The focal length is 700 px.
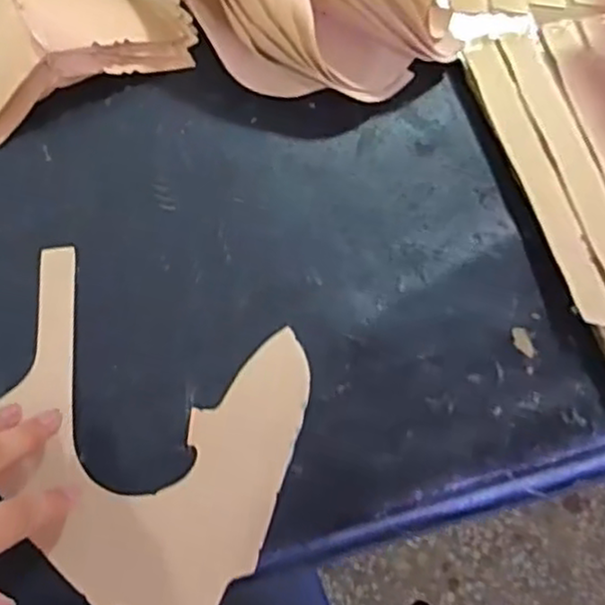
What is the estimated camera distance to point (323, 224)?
1.338 feet

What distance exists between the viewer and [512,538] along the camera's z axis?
118.5cm

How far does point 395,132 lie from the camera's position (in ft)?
1.413

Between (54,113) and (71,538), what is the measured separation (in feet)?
0.779

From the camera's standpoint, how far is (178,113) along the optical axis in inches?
15.96

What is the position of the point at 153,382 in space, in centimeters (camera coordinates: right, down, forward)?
(-8.1, 4.3, 36.8)

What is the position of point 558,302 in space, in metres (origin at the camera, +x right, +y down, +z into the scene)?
(0.130, -0.001, 0.421)

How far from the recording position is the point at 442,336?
40.3cm

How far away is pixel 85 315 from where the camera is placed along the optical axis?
1.207 ft

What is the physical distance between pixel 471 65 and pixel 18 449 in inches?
13.11

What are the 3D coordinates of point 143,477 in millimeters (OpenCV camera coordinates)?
(-82, 89, 350)

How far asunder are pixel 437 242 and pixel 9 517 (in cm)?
26.8

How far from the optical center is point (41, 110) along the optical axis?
0.388 meters

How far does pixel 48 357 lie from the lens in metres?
0.357

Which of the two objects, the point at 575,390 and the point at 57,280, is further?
the point at 575,390

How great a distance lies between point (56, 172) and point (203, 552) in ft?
0.723

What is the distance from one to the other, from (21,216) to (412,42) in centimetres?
24.1

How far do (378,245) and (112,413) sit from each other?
0.174 metres

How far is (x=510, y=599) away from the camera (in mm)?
1164
